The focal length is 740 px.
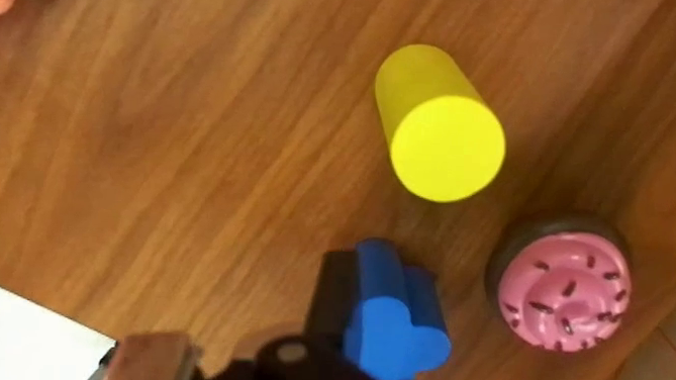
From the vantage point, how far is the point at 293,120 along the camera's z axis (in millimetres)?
255

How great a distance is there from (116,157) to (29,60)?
39 millimetres

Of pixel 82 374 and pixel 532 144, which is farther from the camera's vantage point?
pixel 82 374

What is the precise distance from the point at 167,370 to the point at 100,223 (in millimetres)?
172

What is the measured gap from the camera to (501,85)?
24.8cm

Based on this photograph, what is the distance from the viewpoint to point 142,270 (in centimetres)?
27.9

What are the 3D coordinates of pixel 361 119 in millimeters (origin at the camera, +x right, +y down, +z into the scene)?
(8, -24, 255)

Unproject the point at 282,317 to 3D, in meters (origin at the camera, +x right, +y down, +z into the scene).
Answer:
(-0.021, 0.049, 0.288)

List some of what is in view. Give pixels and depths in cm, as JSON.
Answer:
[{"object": "yellow cylinder", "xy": [439, 127], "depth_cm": 18.6}]

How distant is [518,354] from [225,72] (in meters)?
0.158

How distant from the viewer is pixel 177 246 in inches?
10.82

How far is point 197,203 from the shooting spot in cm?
26.8

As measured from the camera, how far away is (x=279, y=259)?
0.277 m

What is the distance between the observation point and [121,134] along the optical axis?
257 millimetres

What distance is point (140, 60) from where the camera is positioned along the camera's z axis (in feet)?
0.808

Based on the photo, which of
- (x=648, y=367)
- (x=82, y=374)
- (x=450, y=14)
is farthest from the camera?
(x=82, y=374)

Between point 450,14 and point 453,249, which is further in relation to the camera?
point 453,249

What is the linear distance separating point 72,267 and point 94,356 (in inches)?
38.79
